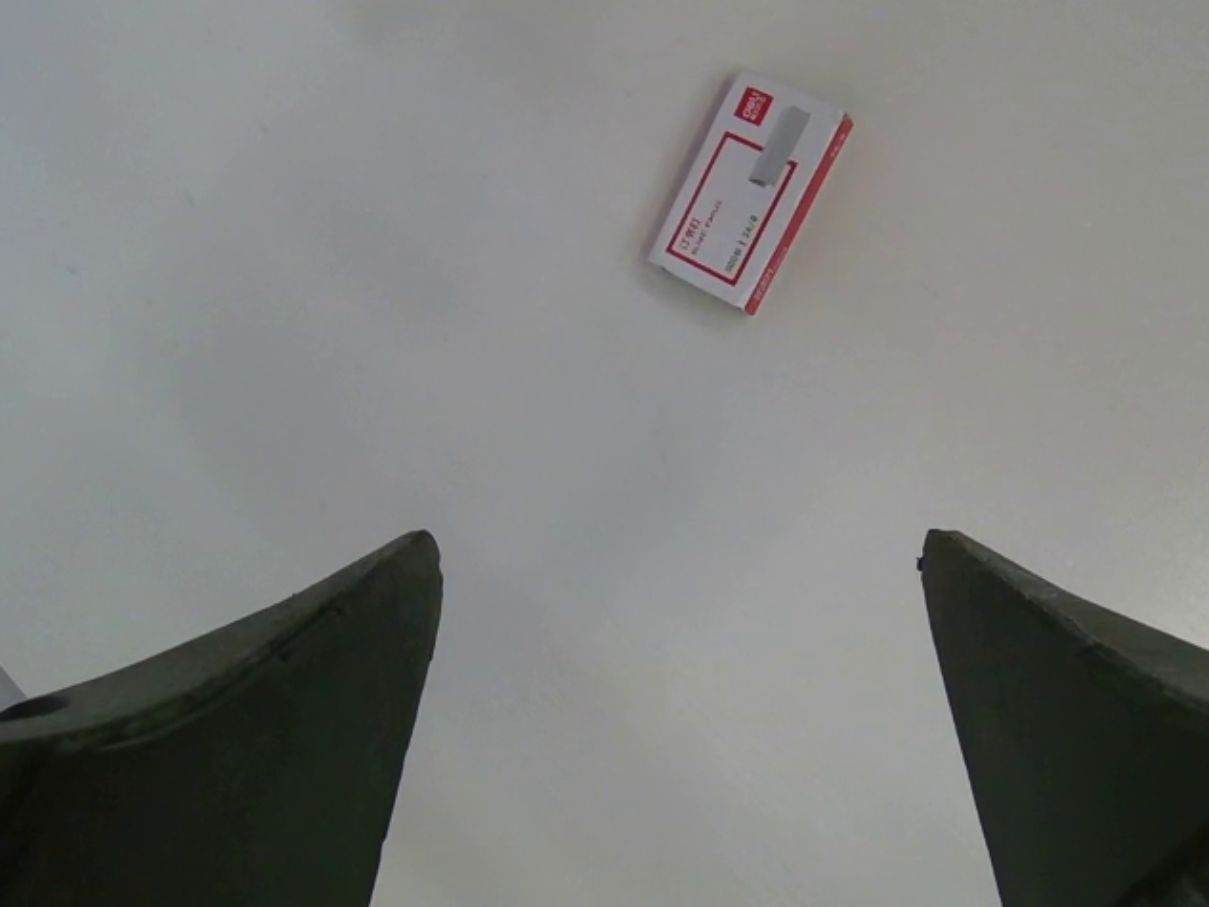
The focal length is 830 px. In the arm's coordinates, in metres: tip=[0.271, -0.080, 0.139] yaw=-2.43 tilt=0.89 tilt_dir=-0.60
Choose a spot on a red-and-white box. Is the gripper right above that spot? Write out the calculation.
Red-and-white box: pixel (778, 132)
Going straight down, the gripper lands at: (804, 496)
Offset right in the image ≈ -0.006 m
Offset up in the image ≈ 0.116 m
Image right, in the arm's axes = (cos(yaw), sin(yaw)) = (cos(-2.43), sin(-2.43)) = (-0.757, -0.653)
Image up, in the arm's axes = (-sin(yaw), cos(yaw)) = (0.653, -0.757)
Move = offset right · image right + offset up · image up = -0.006 · (-0.757, -0.653) + 0.116 · (0.653, -0.757) = (0.080, -0.084) m
Goal = tip + move = (0.271, -0.080) + (0.080, -0.084) = (0.351, -0.164) m
Distance to move = √(0.080² + (-0.084)²) = 0.116 m
Lined up (within 0.02 m)? 0.116 ≥ 0.02, so no
